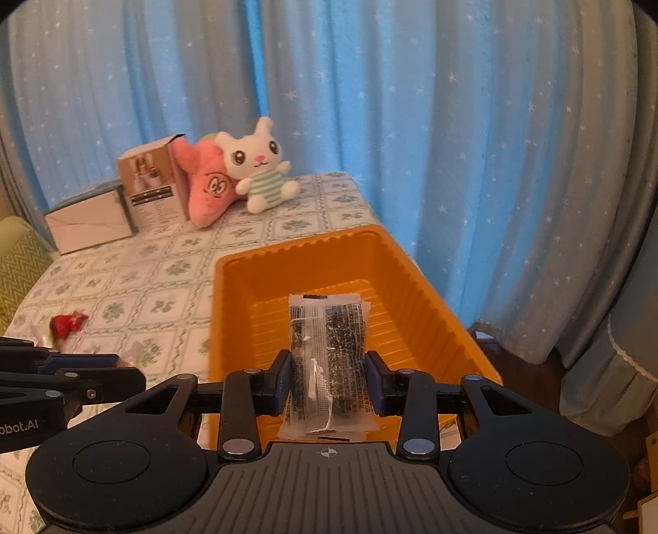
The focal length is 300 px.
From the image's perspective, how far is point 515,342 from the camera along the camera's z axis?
109.1 centimetres

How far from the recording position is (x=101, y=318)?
0.396m

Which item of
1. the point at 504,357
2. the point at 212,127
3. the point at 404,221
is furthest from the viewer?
the point at 504,357

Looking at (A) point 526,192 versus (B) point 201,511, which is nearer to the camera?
(B) point 201,511

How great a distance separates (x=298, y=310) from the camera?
6.32 inches

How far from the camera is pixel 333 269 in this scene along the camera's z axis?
0.400 meters

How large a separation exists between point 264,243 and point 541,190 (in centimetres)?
83.6

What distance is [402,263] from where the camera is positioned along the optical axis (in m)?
0.327

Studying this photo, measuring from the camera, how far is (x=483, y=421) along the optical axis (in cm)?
6.2

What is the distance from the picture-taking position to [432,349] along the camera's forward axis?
27.3 centimetres

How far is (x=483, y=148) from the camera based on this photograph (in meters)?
0.677

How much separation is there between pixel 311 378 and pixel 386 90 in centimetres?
76.7

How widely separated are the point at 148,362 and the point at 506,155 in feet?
3.090

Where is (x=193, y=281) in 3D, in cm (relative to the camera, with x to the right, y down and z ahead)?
(-20.8, -0.5, 44.4)

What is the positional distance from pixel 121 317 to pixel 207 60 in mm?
672

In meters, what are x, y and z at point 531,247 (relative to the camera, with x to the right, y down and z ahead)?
(0.696, -0.126, 0.883)

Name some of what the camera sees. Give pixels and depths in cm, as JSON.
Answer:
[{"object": "orange plastic tray", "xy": [230, 288], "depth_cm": 35.1}, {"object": "white rabbit plush", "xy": [259, 169], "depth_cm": 56.2}, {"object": "pink plush", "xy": [208, 185], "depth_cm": 58.5}, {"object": "brown box", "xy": [152, 189], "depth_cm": 57.0}]

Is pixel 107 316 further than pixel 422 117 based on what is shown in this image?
No
